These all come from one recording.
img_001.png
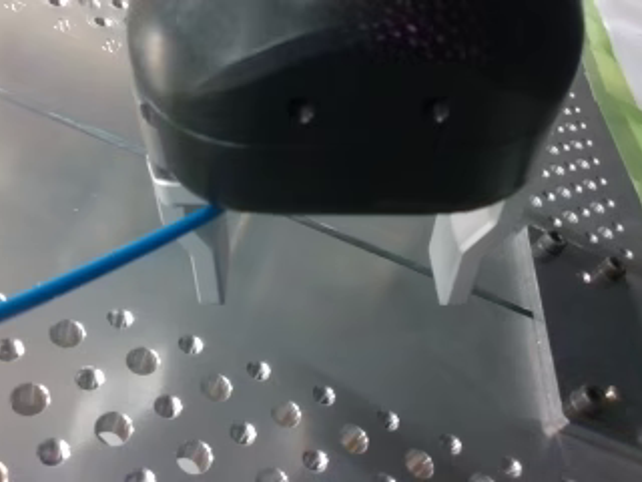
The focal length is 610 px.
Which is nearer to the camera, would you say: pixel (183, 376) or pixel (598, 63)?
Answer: Pixel (183, 376)
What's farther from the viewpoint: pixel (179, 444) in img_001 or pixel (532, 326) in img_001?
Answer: Pixel (532, 326) in img_001
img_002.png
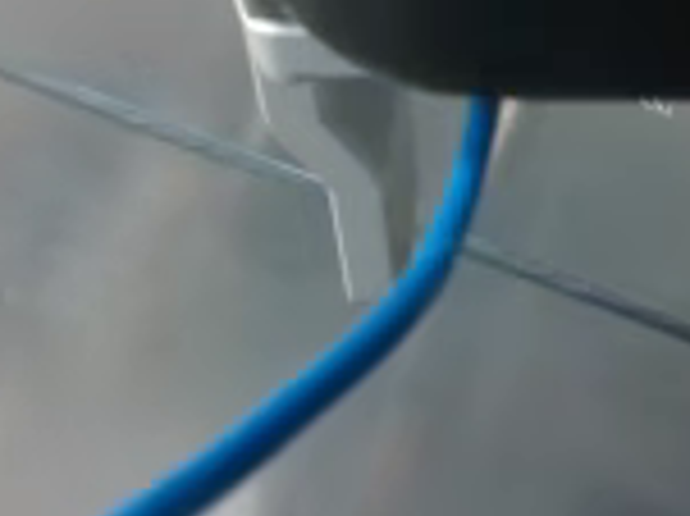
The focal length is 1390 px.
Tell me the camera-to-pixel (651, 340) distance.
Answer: 197 millimeters
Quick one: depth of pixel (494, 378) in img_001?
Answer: 204 millimeters
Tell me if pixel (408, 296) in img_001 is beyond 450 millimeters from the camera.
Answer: No
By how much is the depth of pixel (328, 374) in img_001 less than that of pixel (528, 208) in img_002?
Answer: 34 millimeters
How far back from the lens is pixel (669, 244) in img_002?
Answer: 213 millimeters
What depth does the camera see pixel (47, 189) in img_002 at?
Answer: 189 millimeters
